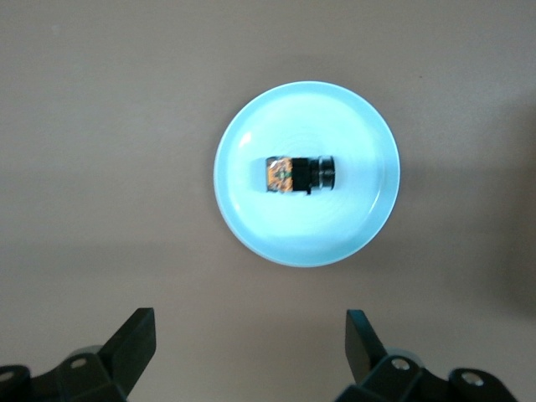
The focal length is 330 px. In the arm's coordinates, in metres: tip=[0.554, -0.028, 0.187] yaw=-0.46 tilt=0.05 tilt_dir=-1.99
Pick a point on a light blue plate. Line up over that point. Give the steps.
Light blue plate: pixel (251, 230)
Where the gripper would land: (260, 240)
Offset right in the image ≈ -0.009 m
Offset up in the image ≈ 0.010 m
Image right, in the arm's axes = (cos(yaw), sin(yaw)) = (cos(-0.46), sin(-0.46)) = (0.896, -0.444)
Image up, in the arm's axes = (-sin(yaw), cos(yaw)) = (0.444, 0.896)
Move = offset right × image right + offset up × image up = -0.009 × (0.896, -0.444) + 0.010 × (0.444, 0.896) = (-0.004, 0.013) m
New position = tip + move = (0.554, -0.028) + (-0.004, 0.013) = (0.550, -0.015) m
Length of the move = √((-0.004)² + 0.013²) = 0.014 m
Lined up before the move (within 0.02 m)? 0.014 < 0.02, so yes
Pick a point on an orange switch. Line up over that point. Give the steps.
Orange switch: pixel (300, 174)
Where the gripper would land: (260, 240)
Offset right in the image ≈ 0.041 m
Offset up in the image ≈ 0.069 m
Image right, in the arm's axes = (cos(yaw), sin(yaw)) = (cos(-0.46), sin(-0.46)) = (0.896, -0.444)
Image up, in the arm's axes = (-sin(yaw), cos(yaw)) = (0.444, 0.896)
Move = offset right × image right + offset up × image up = 0.041 × (0.896, -0.444) + 0.069 × (0.444, 0.896) = (0.067, 0.044) m
New position = tip + move = (0.554, -0.028) + (0.067, 0.044) = (0.621, 0.016) m
Length of the move = √(0.067² + 0.044²) = 0.080 m
Lined up before the move (within 0.02 m)? 0.080 ≥ 0.02, so no
